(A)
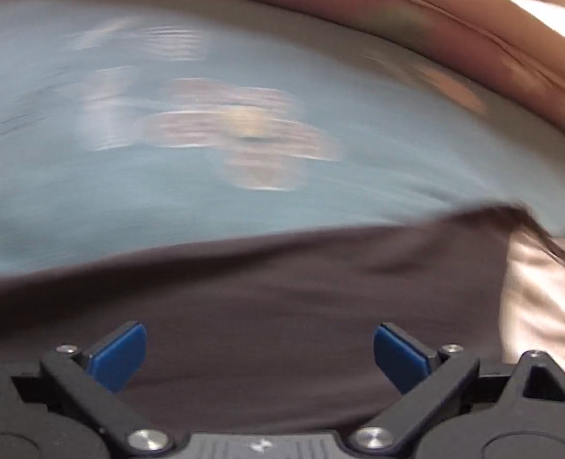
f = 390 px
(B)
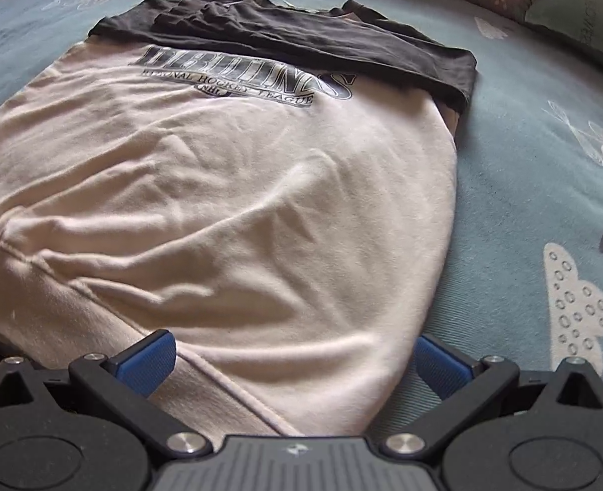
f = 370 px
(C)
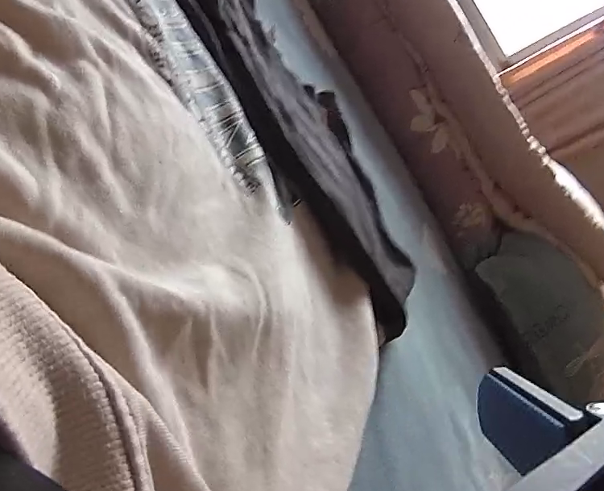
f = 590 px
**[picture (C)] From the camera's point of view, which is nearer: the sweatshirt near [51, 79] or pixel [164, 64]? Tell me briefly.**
That's the sweatshirt near [51, 79].

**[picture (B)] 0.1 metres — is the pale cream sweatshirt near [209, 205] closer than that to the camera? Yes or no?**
no

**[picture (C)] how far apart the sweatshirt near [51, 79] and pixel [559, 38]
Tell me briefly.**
Roughly 2.718 metres.

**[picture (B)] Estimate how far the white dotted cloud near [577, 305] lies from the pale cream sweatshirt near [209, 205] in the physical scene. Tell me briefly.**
I get 0.261 metres.

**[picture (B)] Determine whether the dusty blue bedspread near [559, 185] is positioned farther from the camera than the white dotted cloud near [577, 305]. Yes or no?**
yes

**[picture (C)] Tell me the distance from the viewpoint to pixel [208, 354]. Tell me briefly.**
0.209 metres or so.

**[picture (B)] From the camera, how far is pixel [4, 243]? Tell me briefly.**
0.176 metres from the camera.

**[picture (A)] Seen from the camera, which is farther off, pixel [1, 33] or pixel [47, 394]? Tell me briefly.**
I think pixel [1, 33].

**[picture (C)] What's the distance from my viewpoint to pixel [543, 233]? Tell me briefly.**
Around 1.090 metres.

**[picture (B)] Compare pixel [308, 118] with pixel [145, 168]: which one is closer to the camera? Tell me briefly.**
It's pixel [145, 168].

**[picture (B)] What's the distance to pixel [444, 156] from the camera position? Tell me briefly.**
Depth: 0.261 metres.

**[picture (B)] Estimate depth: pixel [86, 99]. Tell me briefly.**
Somewhere near 0.287 metres.

